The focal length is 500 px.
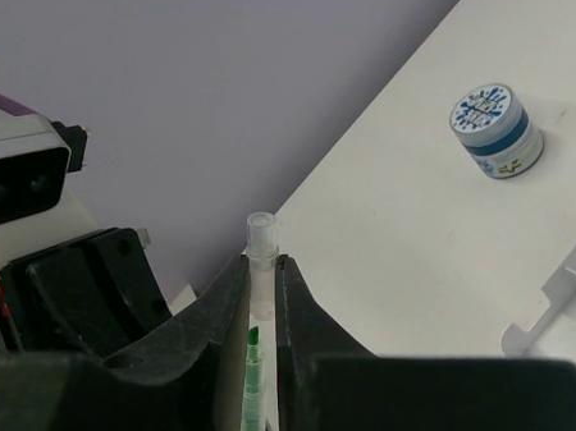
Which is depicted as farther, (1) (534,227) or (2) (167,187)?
(2) (167,187)

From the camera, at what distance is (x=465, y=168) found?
0.542m

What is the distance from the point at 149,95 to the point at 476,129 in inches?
16.93

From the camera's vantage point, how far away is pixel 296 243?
0.676 m

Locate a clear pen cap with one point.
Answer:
(261, 237)

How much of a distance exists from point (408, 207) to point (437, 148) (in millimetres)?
84

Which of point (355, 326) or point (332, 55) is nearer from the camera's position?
point (355, 326)

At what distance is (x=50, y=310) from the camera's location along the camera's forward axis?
0.678 feet

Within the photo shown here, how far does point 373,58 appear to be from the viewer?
2.565 ft

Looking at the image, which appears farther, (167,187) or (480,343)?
(167,187)

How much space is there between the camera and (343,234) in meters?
0.619

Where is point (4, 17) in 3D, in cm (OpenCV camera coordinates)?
(-33.7, -23.6, 58.3)

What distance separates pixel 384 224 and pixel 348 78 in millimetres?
299

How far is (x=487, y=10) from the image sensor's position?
67.8 cm

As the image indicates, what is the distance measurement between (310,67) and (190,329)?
2.311 feet

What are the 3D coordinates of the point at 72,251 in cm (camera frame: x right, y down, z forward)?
(-9.5, 1.6, 22.0)

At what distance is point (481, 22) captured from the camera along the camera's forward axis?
66.9 cm

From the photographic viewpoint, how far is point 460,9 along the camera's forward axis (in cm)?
72.6
